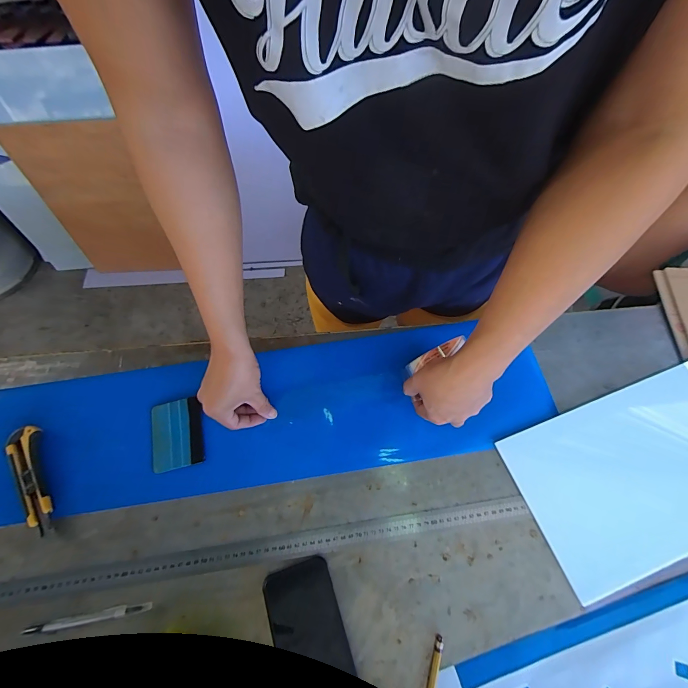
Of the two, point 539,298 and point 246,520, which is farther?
point 246,520

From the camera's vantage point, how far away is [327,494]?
458mm

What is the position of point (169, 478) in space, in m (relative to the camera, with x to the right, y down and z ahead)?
(-0.242, 0.187, 0.470)

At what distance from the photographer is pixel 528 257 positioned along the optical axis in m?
0.297

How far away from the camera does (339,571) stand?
424 millimetres

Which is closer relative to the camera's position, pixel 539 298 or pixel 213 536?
pixel 539 298

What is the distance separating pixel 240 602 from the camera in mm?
415

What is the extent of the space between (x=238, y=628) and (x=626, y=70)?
628 millimetres

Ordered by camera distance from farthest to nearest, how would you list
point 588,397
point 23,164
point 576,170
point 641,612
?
point 23,164 → point 588,397 → point 641,612 → point 576,170

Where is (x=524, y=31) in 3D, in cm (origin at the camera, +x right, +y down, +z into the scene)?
(8.9, -15.4, 16.7)

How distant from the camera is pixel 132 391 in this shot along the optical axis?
522 mm

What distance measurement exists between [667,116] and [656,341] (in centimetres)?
45.8

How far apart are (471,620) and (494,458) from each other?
0.192m

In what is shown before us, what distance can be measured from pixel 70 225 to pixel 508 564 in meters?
1.656

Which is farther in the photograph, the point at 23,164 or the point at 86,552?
the point at 23,164

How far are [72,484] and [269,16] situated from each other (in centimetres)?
57.1

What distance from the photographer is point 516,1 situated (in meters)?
0.157

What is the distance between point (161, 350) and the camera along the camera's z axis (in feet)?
1.793

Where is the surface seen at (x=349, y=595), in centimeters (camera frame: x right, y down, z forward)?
(0.6, 30.7, 41.3)

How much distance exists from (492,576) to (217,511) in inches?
14.22

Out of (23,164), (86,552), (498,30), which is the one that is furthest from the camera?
(23,164)

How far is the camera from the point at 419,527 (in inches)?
17.40

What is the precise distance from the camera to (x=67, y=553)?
437 mm
